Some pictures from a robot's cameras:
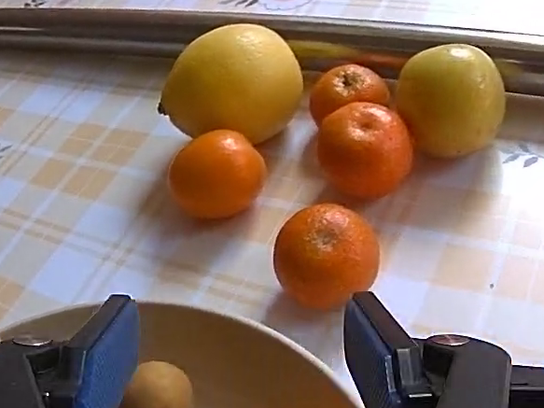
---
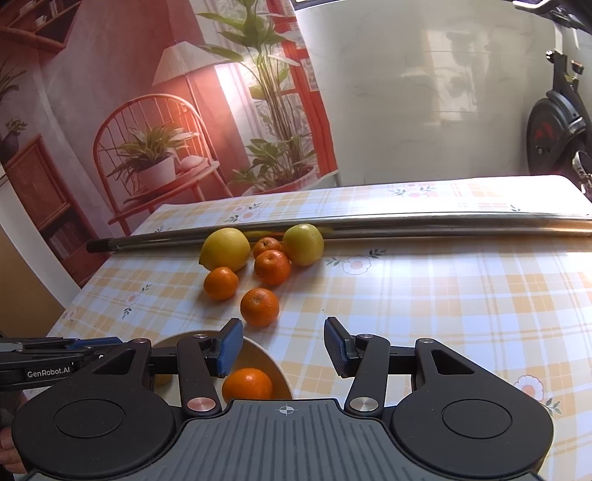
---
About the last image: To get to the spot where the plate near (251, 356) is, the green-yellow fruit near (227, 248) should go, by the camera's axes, 39 millimetres right, 93 millimetres down and 96 millimetres back.
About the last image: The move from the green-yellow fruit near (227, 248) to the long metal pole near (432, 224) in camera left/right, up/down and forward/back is 230 millimetres right, 25 millimetres up and 41 millimetres back.
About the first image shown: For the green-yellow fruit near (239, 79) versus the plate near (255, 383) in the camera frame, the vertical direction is up.
